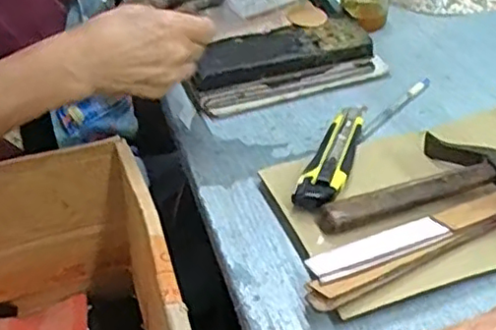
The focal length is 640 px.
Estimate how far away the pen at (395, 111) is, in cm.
67.6
